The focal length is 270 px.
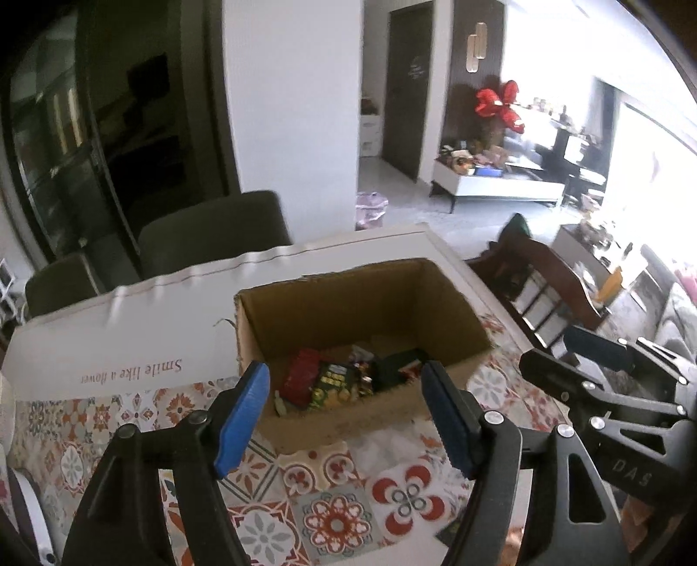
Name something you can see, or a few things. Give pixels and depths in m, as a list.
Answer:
- snack packets (336, 383): 0.314 m
- tabletop (336, 510): 0.240 m
- white sheet (131, 331): 0.404 m
- open cardboard box (348, 313): 0.344 m
- red packet (300, 376): 0.328 m

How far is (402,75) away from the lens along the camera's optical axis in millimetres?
2181

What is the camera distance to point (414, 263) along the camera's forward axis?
0.315 metres

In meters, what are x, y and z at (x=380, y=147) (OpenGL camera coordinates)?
(0.472, 1.966, -3.141)

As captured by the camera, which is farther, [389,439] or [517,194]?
[517,194]

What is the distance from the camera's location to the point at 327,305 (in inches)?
12.68

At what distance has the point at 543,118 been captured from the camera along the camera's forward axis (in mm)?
1890

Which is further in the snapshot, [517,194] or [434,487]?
[517,194]

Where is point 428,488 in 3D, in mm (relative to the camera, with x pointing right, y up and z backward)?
(102, -237, -256)

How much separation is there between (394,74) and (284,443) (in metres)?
3.485

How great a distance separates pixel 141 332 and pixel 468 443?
547 mm

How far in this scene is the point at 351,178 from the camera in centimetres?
132.1

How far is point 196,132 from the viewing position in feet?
3.304

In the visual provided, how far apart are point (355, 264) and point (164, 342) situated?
401 mm

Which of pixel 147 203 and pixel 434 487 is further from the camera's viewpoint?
pixel 147 203

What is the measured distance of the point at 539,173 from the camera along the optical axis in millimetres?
2373

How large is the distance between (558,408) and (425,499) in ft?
0.888

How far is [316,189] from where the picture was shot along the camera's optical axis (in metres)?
1.295
